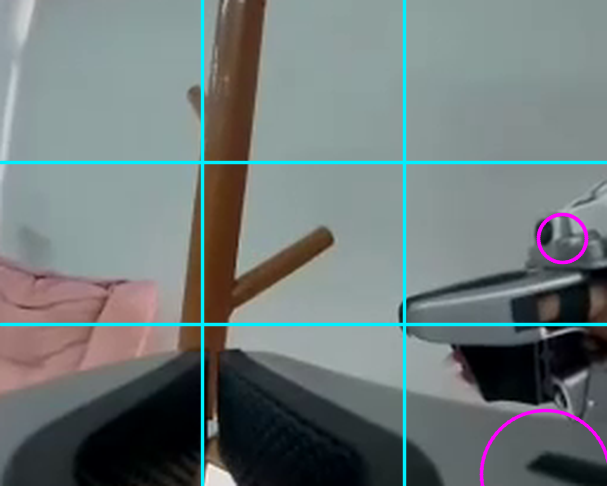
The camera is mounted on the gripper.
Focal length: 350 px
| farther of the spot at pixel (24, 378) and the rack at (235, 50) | spot at pixel (24, 378) |
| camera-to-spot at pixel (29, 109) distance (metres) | 1.31 |
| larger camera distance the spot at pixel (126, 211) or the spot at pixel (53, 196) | spot at pixel (53, 196) |
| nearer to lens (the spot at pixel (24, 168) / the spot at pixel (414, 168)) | spot at pixel (414, 168) |
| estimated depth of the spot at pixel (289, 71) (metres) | 0.72 |
